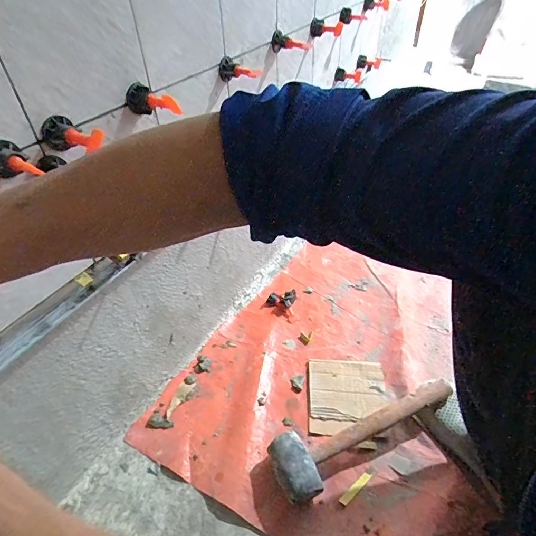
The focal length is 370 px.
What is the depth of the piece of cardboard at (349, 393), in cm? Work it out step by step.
Edges: (308, 398), (391, 398)
Real size ≈ 16.3 cm
Size in the image = 391 - 308 = 83 px
Depth = focal length · real size / size in the image = 370 · 16.3 / 83 = 72.7 cm
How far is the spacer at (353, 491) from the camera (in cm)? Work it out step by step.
Edges: (370, 472), (341, 504)
Real size ≈ 7.2 cm
Size in the image = √((370 - 341)² + (504 - 472)²) = 43 px
Depth = focal length · real size / size in the image = 370 · 7.2 / 43 = 62.0 cm
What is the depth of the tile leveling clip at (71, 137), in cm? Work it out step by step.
Edges: (41, 126), (99, 148)
Real size ≈ 5.8 cm
Size in the image = √((99 - 41)² + (148 - 126)²) = 62 px
Depth = focal length · real size / size in the image = 370 · 5.8 / 62 = 34.6 cm
